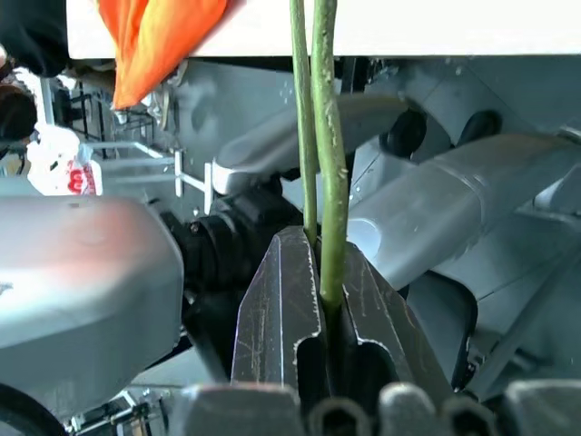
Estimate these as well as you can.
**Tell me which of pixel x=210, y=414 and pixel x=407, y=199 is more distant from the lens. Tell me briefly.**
Of pixel x=210, y=414 and pixel x=407, y=199, the more remote from the camera is pixel x=407, y=199.

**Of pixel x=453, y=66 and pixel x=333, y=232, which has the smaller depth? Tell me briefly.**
Looking at pixel x=453, y=66 and pixel x=333, y=232, the camera sits closer to pixel x=333, y=232.

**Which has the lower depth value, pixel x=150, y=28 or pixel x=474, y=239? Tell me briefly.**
Checking pixel x=150, y=28 against pixel x=474, y=239, the one with less depth is pixel x=150, y=28.

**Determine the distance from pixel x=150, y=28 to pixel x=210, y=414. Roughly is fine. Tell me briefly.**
From pixel x=150, y=28 to pixel x=210, y=414 it is 31 centimeters.

